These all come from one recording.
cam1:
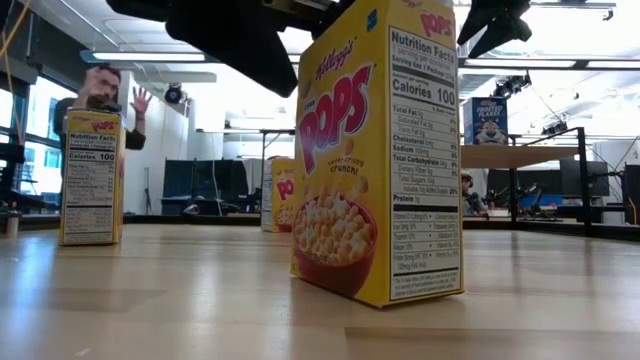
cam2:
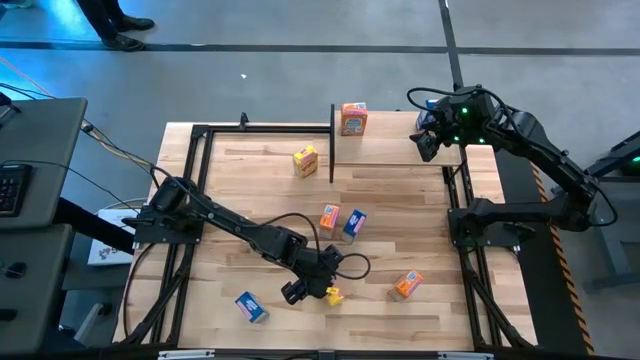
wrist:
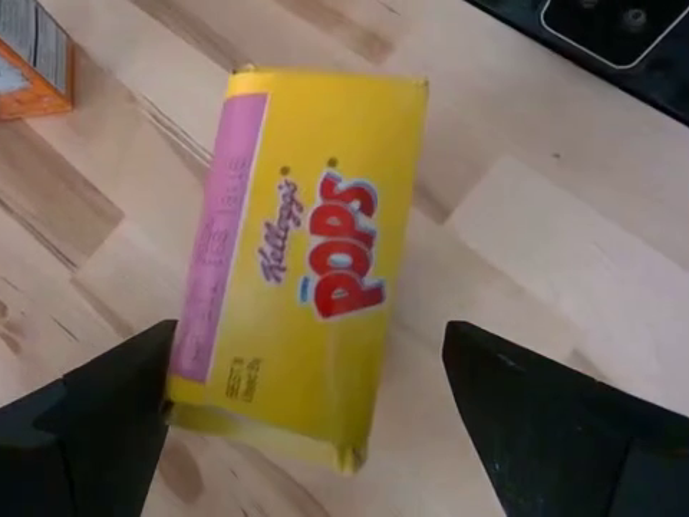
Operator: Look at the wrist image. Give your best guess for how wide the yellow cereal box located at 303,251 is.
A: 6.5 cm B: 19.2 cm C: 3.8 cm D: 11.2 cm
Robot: C
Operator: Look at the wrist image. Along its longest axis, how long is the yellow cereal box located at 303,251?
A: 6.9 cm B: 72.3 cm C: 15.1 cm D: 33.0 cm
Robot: A
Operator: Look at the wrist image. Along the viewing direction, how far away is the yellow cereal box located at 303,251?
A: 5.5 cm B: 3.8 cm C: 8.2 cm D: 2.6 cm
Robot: C
